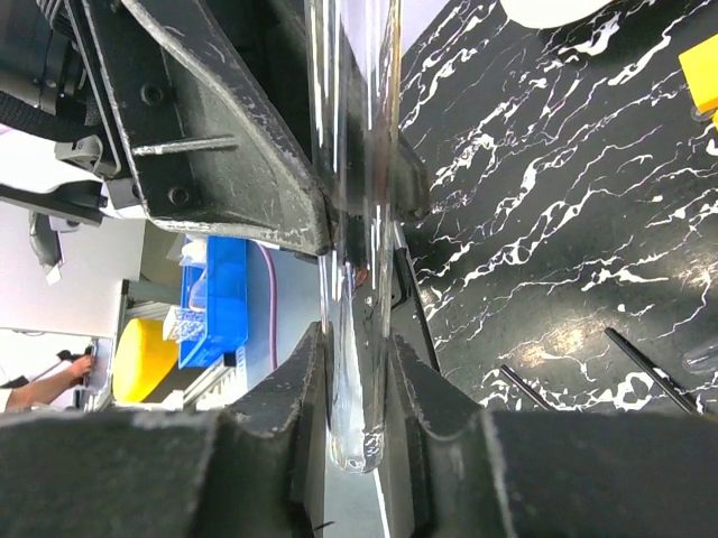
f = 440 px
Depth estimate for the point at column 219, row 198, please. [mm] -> Depth: 125mm.
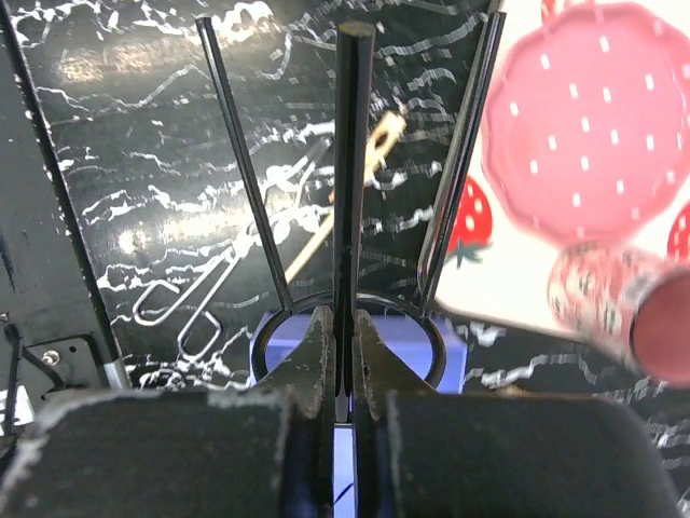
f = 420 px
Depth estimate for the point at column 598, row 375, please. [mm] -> Depth: 423mm.
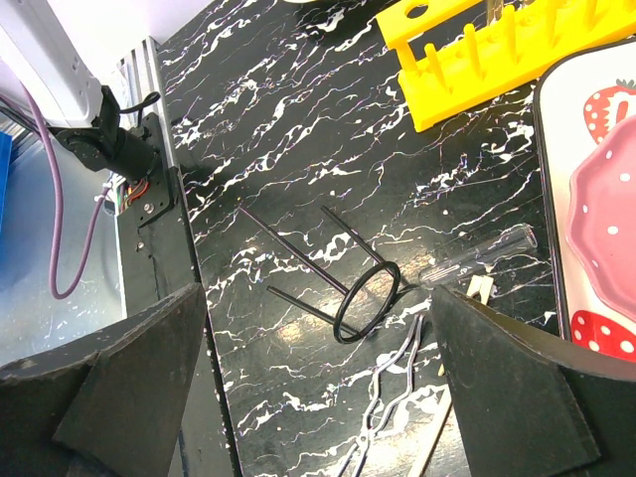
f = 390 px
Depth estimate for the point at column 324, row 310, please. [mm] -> Depth: 394mm.
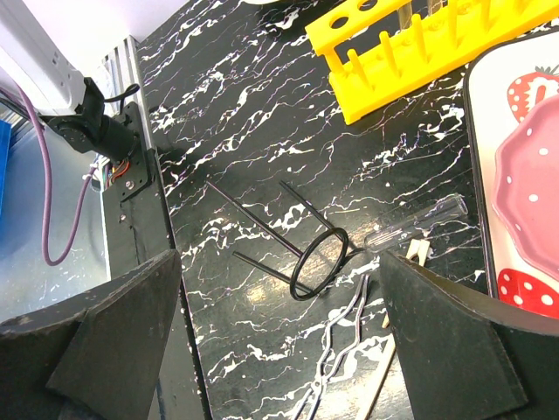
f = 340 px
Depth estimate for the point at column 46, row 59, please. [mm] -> Depth: 399mm.
